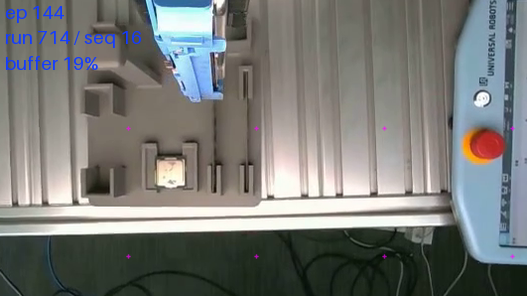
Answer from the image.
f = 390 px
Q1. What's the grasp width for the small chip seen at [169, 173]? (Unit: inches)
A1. 1.3 in

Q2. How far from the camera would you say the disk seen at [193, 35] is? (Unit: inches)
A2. 4.7 in

